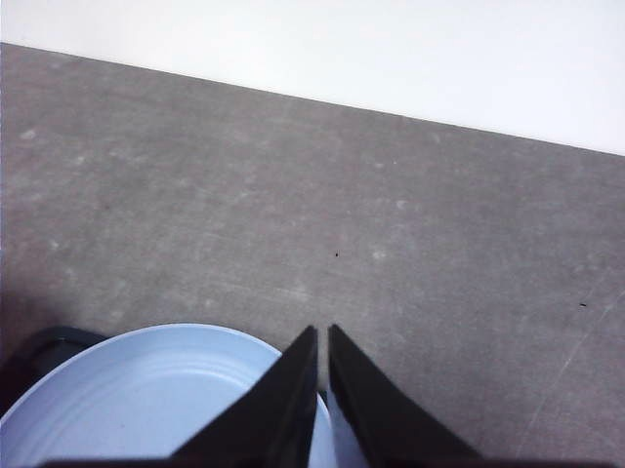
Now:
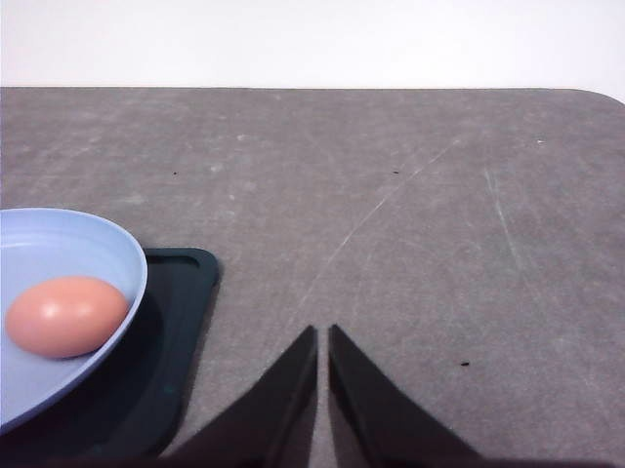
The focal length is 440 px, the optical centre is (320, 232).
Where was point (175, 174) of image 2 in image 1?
[337, 256]
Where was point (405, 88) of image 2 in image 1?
[584, 148]
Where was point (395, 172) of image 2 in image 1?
[583, 303]
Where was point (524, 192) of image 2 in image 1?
out of view
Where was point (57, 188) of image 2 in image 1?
[220, 256]
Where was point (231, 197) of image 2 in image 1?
[400, 310]
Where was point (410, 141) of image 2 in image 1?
[597, 251]
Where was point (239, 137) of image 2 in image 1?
[400, 205]
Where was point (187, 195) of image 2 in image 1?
[353, 297]
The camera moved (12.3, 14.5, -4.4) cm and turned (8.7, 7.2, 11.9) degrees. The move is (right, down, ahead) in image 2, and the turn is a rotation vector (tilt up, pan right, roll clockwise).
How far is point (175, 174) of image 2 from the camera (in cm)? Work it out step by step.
In image 1: (337, 256)
Lens distortion: small
With the camera's turn undone = (337, 256) rotated by (-8.7, -7.2, -11.9) degrees = (293, 325)
Parallax in y = 325 - 174 = 151 px
Pixels from centre = 325 - 232 = 93 px
Depth = (focal length * move down - pixels from centre * move ahead) / parallax = (440 * 14.5 - 93 * (-4.4)) / 151 = (6380 - (-409.2)) / 151 = 6789.2 / 151 = 45.0 cm
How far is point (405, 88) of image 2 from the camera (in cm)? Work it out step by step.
In image 1: (584, 148)
Lens distortion: small
With the camera's turn undone = (584, 148) rotated by (-8.7, -7.2, -11.9) degrees = (495, 176)
Parallax in x = 495 - 405 = 90 px
Pixels from centre = 495 - 320 = 175 px
Depth = (focal length * move right - pixels from centre * move ahead) / parallax = (440 * 12.3 - 175 * (-4.4)) / 90 = (5412 - (-770)) / 90 = 6182 / 90 = 68.7 cm
